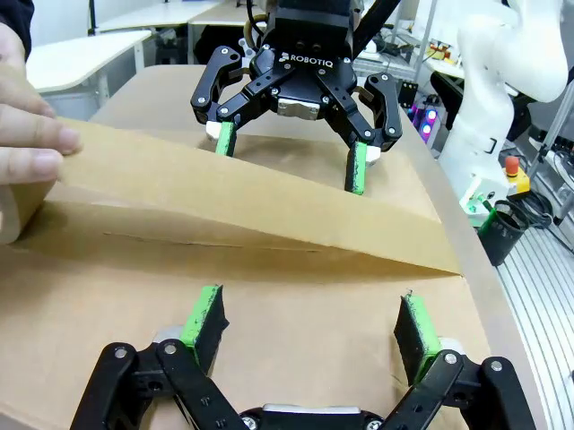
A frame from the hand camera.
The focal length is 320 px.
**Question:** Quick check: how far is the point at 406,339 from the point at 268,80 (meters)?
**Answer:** ~0.19 meters

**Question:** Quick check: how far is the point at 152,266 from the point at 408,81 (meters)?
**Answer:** ~1.79 meters

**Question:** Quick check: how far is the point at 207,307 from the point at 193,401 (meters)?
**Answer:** ~0.05 meters

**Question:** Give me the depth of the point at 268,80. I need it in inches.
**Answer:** Somewhere near 8 inches.

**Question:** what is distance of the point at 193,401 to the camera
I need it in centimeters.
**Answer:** Roughly 8 centimeters.

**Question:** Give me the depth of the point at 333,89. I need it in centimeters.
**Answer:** Maybe 22 centimeters.

